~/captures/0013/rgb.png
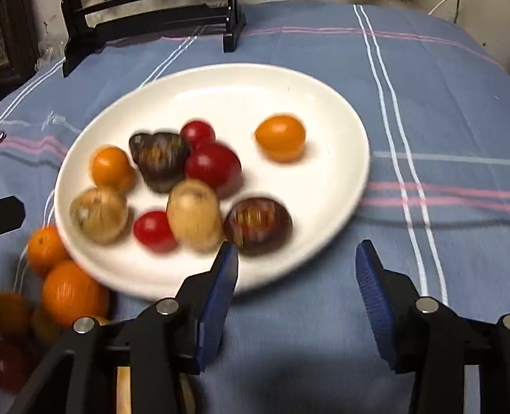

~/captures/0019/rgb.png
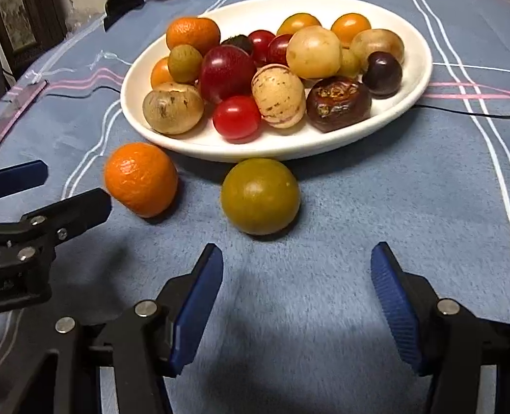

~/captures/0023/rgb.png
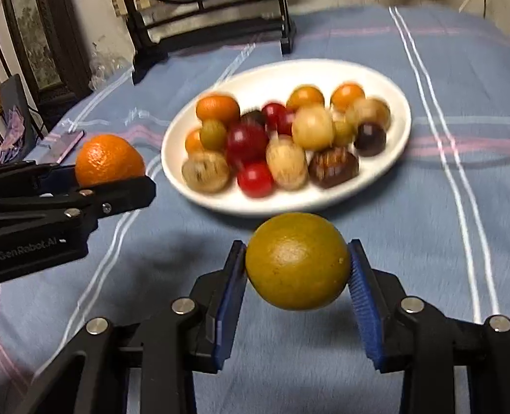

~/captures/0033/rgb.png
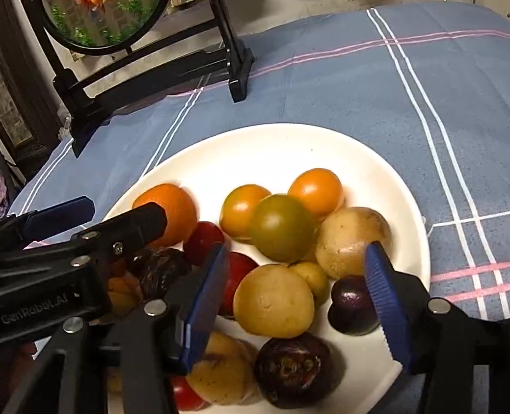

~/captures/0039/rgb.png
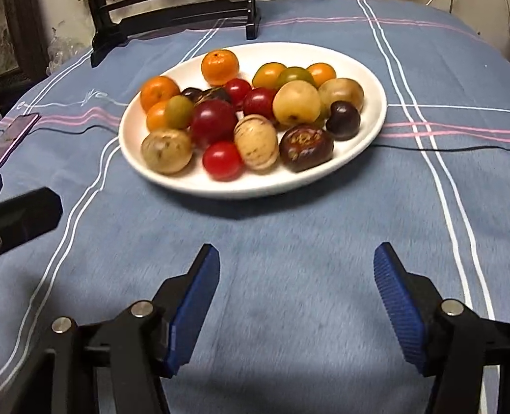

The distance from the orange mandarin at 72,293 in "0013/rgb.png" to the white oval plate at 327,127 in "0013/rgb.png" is 226 mm.
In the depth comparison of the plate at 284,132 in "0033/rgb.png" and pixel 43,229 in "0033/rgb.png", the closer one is pixel 43,229 in "0033/rgb.png".
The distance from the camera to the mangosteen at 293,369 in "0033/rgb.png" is 125 mm.
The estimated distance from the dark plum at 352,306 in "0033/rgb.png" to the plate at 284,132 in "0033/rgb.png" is 157 mm.
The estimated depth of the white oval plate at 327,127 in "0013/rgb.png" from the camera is 242 mm.
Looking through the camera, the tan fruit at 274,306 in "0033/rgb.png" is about 129 mm away.
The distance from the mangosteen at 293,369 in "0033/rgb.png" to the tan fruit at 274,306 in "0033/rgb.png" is 33 mm.
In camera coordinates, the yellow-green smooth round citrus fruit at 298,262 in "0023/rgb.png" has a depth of 100 mm.
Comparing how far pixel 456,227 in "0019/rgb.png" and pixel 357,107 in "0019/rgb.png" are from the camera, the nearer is pixel 456,227 in "0019/rgb.png".
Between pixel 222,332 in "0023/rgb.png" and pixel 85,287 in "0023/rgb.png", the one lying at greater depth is pixel 85,287 in "0023/rgb.png".
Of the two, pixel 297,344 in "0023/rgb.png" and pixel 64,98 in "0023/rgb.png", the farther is pixel 64,98 in "0023/rgb.png".
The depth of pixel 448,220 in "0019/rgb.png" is 134 mm.
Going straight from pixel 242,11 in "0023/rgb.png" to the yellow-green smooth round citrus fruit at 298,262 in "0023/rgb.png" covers 1285 mm.
